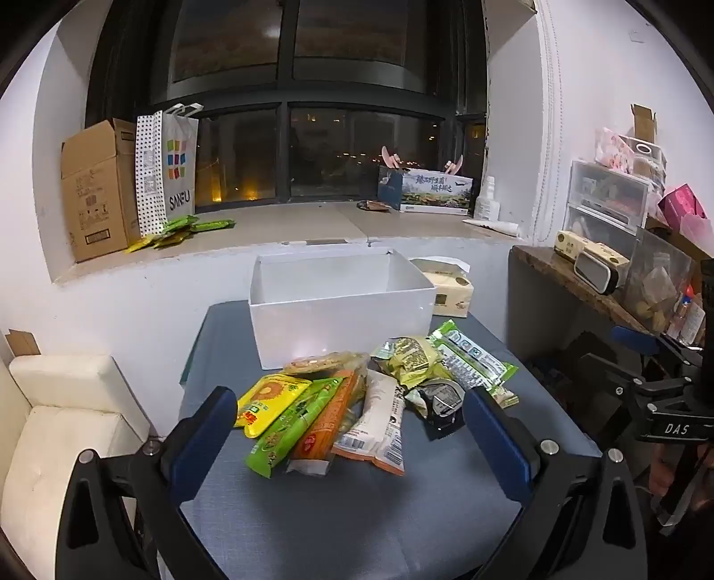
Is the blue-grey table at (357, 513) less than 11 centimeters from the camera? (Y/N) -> N
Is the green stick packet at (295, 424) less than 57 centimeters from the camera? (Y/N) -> Y
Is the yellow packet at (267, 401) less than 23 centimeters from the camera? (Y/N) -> N
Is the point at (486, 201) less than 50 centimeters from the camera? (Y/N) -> N
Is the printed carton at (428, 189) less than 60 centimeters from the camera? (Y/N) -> N
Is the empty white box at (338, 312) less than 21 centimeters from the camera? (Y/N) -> N
